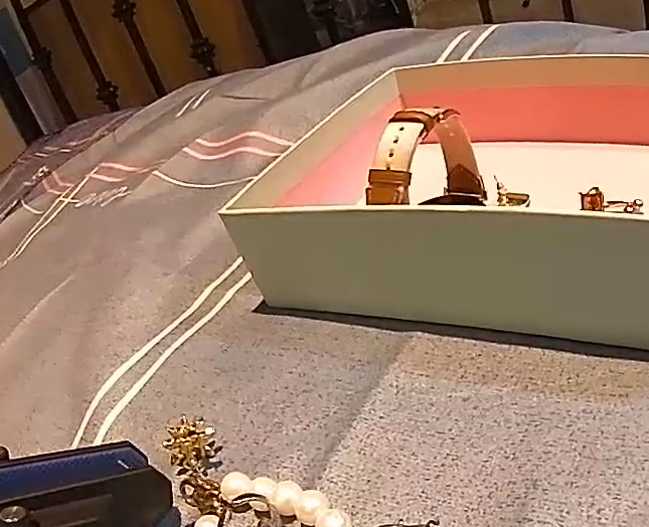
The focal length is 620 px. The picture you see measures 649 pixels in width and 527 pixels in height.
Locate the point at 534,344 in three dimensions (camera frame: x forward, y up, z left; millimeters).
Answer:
(189, -25, -67)

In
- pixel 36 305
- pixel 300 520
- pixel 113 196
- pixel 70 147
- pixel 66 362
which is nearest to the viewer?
pixel 300 520

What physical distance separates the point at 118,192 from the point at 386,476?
0.387m

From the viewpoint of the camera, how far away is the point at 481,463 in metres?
0.155

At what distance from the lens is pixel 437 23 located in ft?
4.243

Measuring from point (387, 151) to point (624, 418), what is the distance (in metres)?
0.132

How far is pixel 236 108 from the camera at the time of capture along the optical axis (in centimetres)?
51.2

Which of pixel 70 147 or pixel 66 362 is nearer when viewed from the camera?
pixel 66 362

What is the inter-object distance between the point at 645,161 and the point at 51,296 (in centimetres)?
34.1

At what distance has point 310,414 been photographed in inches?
7.71

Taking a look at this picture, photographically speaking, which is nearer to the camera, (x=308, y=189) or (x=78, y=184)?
(x=308, y=189)

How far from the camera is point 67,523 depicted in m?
0.138

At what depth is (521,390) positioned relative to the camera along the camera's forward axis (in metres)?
0.173

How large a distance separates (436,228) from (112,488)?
120 mm

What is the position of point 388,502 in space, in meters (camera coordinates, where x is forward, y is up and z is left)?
(0.155, -0.063, -0.016)

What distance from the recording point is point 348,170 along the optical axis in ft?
1.017

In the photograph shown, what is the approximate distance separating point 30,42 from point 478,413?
3.995ft

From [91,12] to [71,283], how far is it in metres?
0.831

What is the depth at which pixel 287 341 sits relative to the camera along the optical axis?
238 millimetres

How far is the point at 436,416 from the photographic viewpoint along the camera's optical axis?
0.176 metres

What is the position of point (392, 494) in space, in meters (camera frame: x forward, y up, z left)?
(0.157, -0.061, -0.017)

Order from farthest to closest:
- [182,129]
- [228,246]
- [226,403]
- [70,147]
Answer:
[70,147] → [182,129] → [228,246] → [226,403]

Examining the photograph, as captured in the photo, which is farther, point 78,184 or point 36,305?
point 78,184
